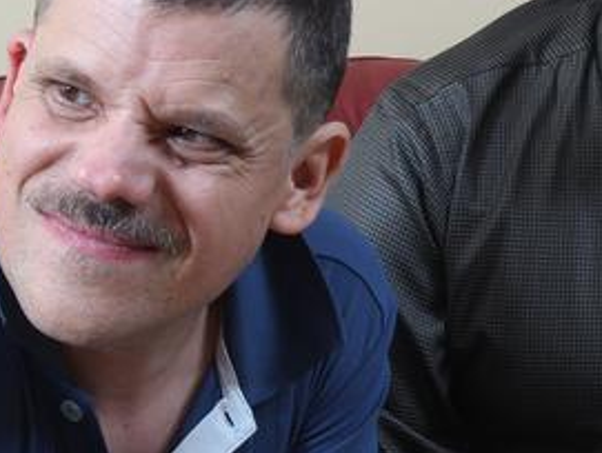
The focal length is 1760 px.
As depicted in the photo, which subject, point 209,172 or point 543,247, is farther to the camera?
point 543,247

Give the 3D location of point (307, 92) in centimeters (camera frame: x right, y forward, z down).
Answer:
(0, 111, -8)

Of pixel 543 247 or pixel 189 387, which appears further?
pixel 543 247

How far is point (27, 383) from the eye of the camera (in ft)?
3.62

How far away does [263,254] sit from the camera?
1256 mm

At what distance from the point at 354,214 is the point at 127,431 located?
39 centimetres

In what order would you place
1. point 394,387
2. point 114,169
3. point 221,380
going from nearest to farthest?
point 114,169 < point 221,380 < point 394,387

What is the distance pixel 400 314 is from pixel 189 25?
53cm

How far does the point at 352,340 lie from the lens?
4.12 feet

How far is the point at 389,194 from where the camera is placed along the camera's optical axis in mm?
1501

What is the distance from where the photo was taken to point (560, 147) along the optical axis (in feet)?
5.01

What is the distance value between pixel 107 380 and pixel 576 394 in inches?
19.0

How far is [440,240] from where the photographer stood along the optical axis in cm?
151

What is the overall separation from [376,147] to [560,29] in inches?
8.5

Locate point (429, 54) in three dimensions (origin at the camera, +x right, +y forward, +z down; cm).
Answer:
(17, 237, -23)

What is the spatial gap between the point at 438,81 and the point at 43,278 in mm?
610

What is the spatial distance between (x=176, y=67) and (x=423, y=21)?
136 cm

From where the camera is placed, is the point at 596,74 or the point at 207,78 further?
the point at 596,74

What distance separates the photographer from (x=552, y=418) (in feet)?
4.89

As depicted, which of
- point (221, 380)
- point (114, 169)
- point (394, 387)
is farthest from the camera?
point (394, 387)

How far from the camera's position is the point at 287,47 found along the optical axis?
1.07m

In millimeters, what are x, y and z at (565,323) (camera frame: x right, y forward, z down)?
(225, 1486, 82)

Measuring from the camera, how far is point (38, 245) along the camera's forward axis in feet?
3.41
